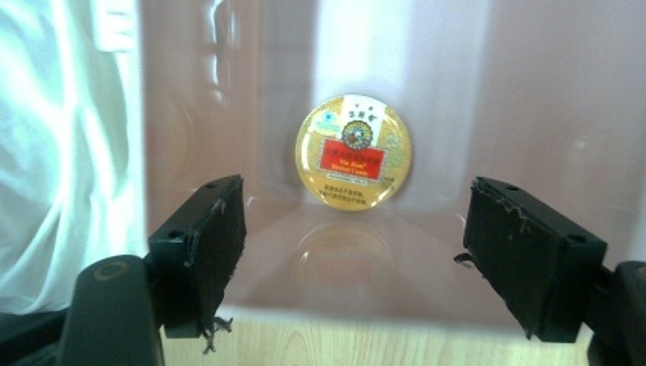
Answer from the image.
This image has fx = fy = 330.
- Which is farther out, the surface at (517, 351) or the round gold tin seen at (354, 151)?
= surface at (517, 351)
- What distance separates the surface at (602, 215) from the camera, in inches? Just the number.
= 8.8
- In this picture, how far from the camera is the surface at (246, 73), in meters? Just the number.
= 0.218
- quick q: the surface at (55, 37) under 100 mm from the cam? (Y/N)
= N
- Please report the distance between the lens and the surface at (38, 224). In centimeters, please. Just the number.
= 24.9
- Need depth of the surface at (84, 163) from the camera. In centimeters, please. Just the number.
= 23.9
